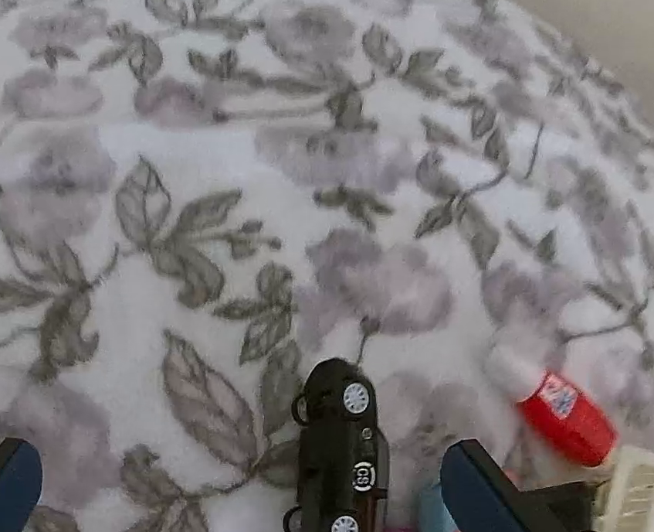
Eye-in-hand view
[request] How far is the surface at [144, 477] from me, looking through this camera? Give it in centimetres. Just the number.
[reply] 15
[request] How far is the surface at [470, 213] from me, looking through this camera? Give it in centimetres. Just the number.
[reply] 23
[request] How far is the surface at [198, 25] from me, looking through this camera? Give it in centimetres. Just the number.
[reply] 27
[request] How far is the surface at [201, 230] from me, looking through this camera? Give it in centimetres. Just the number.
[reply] 20
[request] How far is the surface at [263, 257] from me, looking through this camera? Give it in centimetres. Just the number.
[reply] 20
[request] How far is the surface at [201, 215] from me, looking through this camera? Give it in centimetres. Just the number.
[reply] 21
